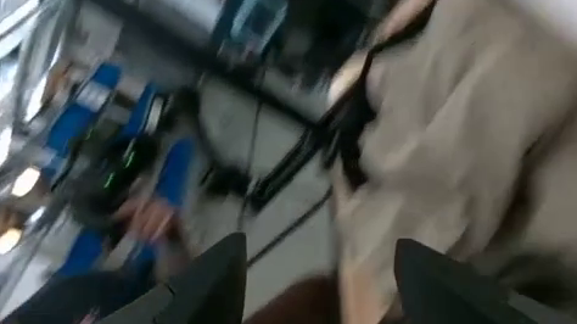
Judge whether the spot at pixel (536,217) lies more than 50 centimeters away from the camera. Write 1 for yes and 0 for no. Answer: 0
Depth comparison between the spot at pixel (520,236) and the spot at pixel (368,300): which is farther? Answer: the spot at pixel (368,300)
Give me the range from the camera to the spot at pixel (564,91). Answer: 30.3 centimeters
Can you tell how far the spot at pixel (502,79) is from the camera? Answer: 32.9 centimeters
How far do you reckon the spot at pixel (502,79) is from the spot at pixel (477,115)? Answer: 3.6 centimeters
